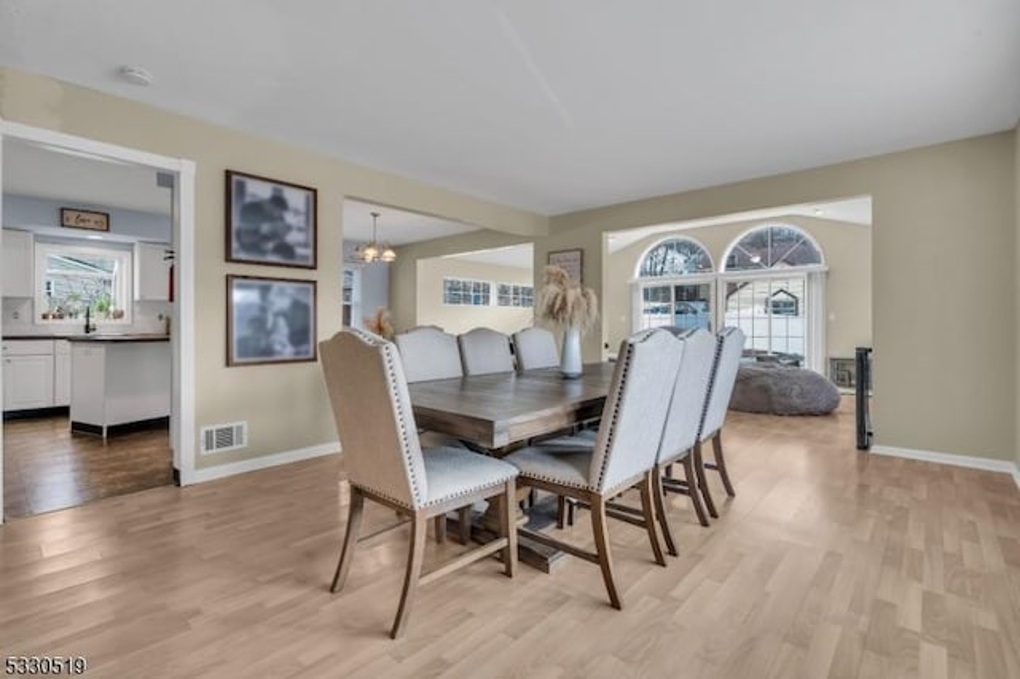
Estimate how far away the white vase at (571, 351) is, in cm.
283.8
